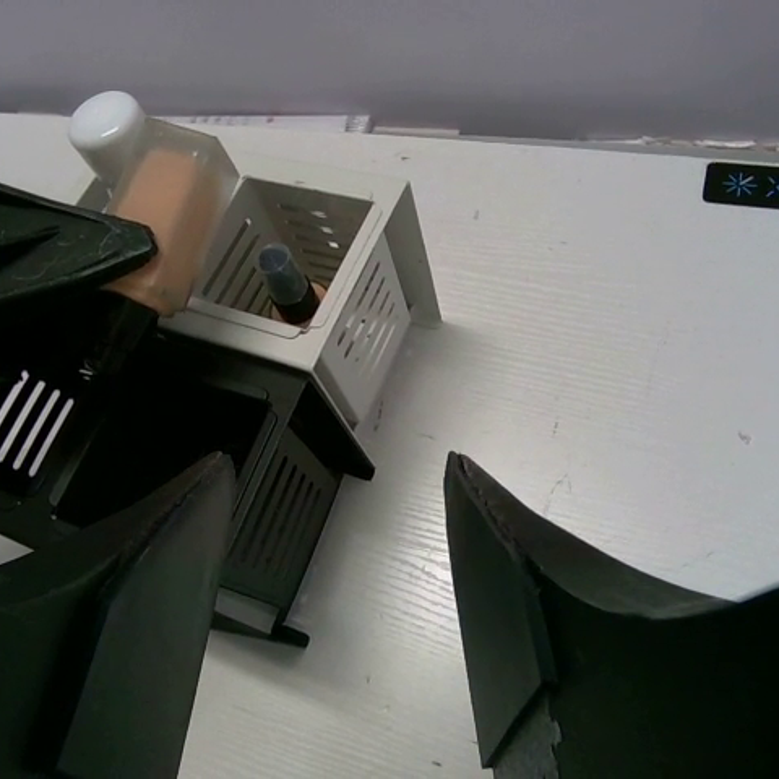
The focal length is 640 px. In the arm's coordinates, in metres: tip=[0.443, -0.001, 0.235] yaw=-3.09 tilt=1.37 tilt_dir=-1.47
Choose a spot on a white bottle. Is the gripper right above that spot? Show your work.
White bottle: at (107, 122)
Going straight down, the gripper lands at: (448, 613)
Offset right in the picture ≈ -0.120 m
Offset up in the picture ≈ 0.182 m
Picture right, in the arm's axes = (cos(yaw), sin(yaw)) = (cos(-3.09), sin(-3.09)) = (-0.999, -0.052)
Picture up, in the arm's axes = (-sin(yaw), cos(yaw)) = (0.052, -0.999)
Move = offset right × picture right + offset up × picture up = -0.120 × (-0.999, -0.052) + 0.182 × (0.052, -0.999) = (0.129, -0.176) m
New position = tip + move = (0.443, -0.001) + (0.129, -0.176) = (0.572, -0.177) m
Length of the move = √(0.129² + (-0.176)²) = 0.218 m
Lined up (within 0.02 m)? 0.218 ≥ 0.02, so no
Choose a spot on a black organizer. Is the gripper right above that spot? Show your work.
Black organizer: at (187, 398)
Going straight down, the gripper lands at: (448, 613)
Offset right in the picture ≈ -0.109 m
Offset up in the picture ≈ 0.086 m
Picture right, in the arm's axes = (cos(yaw), sin(yaw)) = (cos(-3.09), sin(-3.09)) = (-0.999, -0.052)
Picture up, in the arm's axes = (-sin(yaw), cos(yaw)) = (0.052, -0.999)
Move = offset right × picture right + offset up × picture up = -0.109 × (-0.999, -0.052) + 0.086 × (0.052, -0.999) = (0.113, -0.080) m
New position = tip + move = (0.443, -0.001) + (0.113, -0.080) = (0.556, -0.081) m
Length of the move = √(0.113² + (-0.080)²) = 0.138 m
Lined up (within 0.02 m)? 0.138 ≥ 0.02, so no
